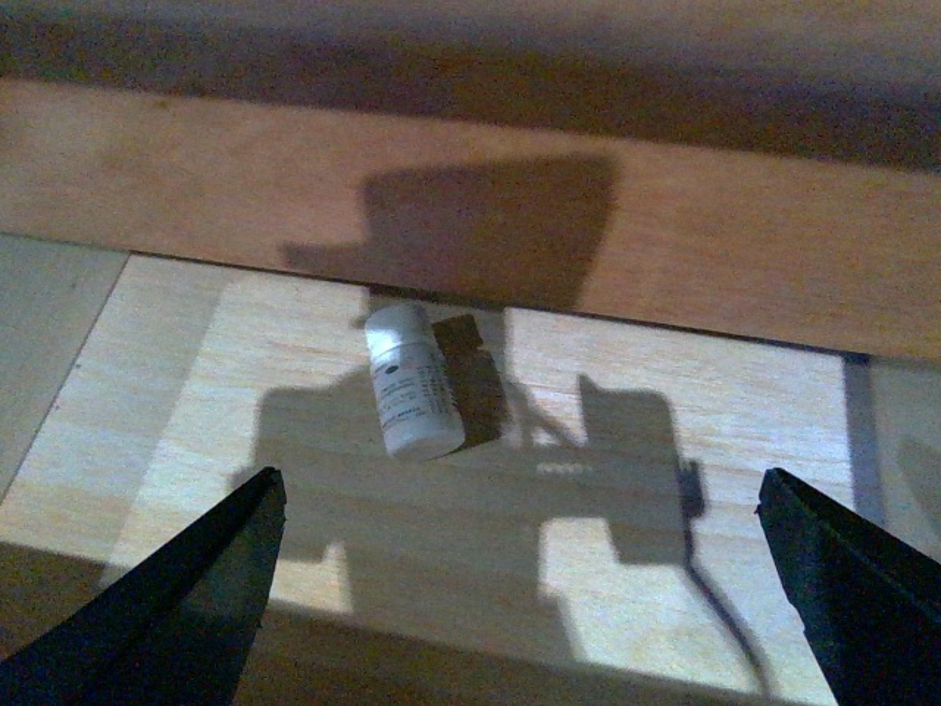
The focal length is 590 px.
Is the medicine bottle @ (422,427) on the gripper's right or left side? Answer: left
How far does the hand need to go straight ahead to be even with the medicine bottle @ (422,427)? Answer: approx. 9.2cm
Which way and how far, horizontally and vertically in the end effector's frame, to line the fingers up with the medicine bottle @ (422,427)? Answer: left 2.5cm, down 5.5cm
